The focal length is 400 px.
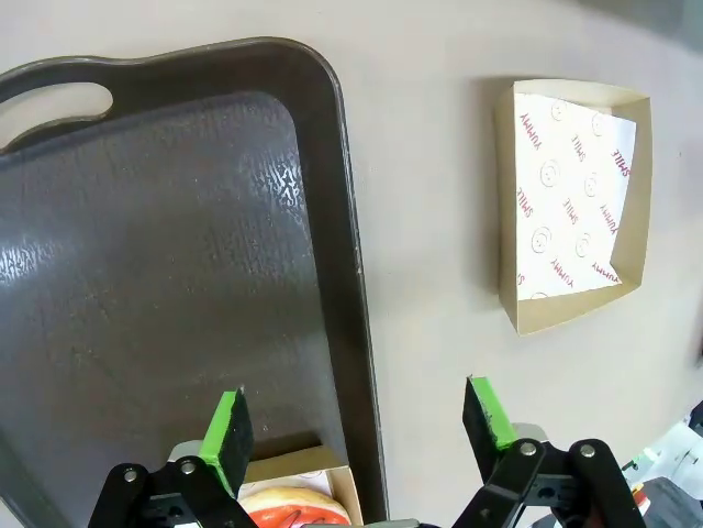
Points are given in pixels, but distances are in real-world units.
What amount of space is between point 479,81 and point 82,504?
0.388 metres

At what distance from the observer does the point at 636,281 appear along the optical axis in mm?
247

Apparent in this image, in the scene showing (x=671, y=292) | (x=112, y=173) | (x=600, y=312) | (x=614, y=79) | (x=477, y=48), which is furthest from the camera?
(x=671, y=292)

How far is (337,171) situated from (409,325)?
0.348 feet

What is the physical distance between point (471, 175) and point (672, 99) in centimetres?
23.8

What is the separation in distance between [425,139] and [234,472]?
17.7 centimetres

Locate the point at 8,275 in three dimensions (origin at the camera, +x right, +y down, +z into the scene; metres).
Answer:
(-0.186, 0.003, 0.158)

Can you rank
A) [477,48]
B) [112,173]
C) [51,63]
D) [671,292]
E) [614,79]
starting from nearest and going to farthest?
[51,63], [112,173], [477,48], [614,79], [671,292]

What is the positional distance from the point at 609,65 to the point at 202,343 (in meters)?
0.324

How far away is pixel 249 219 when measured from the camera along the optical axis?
0.187m

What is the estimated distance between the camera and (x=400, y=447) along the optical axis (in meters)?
0.263

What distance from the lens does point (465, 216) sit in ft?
0.724

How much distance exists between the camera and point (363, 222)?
206 millimetres

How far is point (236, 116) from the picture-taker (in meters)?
0.171

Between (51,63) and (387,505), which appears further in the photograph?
(387,505)

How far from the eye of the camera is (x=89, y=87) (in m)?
0.145

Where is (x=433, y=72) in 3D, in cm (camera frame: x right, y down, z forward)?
(4.3, -10.5, 19.1)

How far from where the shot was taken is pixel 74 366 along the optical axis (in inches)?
7.17

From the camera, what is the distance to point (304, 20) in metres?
0.167

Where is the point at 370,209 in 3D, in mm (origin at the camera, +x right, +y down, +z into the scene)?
(10, -31, 205)

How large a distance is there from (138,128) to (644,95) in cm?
30.1

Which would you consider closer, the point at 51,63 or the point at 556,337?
the point at 51,63

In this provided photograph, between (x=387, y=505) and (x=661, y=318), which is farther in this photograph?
(x=661, y=318)
